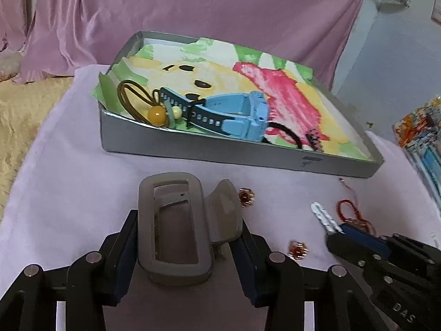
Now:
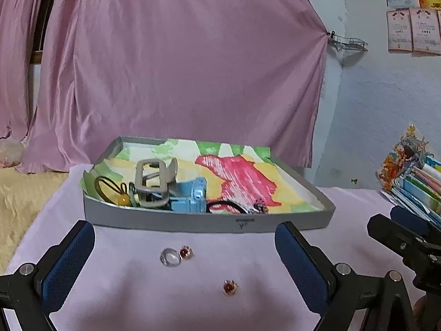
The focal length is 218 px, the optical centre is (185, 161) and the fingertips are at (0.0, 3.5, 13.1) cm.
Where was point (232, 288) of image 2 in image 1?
[301, 253]
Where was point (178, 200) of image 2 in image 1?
[234, 118]
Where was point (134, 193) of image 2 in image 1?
[172, 104]
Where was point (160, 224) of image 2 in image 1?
[208, 153]
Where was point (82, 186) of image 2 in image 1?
[97, 96]
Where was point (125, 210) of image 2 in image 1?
[164, 133]
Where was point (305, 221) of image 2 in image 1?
[358, 169]
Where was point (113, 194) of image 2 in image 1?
[142, 106]
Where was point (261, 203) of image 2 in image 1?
[315, 135]
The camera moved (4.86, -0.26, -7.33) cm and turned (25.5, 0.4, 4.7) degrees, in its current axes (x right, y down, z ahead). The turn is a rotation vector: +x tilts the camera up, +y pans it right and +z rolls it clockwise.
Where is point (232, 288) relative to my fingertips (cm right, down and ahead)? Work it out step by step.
Match in image 1: (301, 253)
Lens distortion: too large to triangulate
Depth by eye ≈ 17.2 cm
Right of the camera ≈ 4.3 cm
Down from the camera ≈ 11.7 cm
From the fingertips = (right, down, depth) - fingertips = (4.3, 11.7, 17.2) - (0.0, 3.5, 13.1) = (4.3, 8.2, 4.1) cm
Between the fingers? no
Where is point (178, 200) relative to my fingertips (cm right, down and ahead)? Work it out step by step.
Match in image 1: (234, 118)
Lens distortion: small
Without the rotation = (234, 118) rotated by (-25.5, -0.4, -4.7) degrees = (233, 213)
Parallax in x = 233 - 178 = 55 px
Pixels from centre = 233 - 185 = 48 px
Depth = (focal length × move right - pixels from centre × move ahead) / parallax = (218 × 4.86 - 48 × (-7.33)) / 55 = (1059.48 - (-351.84)) / 55 = 1411.32 / 55 = 25.7 cm
Right of the camera = (x - centre x) × depth / focal length = (178 - 185) × 25.7 / 218 = -0.8 cm
Down from the camera = (y - centre y) × depth / focal length = (200 - 161) × 25.7 / 218 = 4.6 cm
From the fingertips = (right, down, depth) - fingertips = (-0.8, 4.6, 25.7) - (0.0, 3.5, 13.1) = (-0.8, 1.1, 12.6) cm
Between the fingers? no
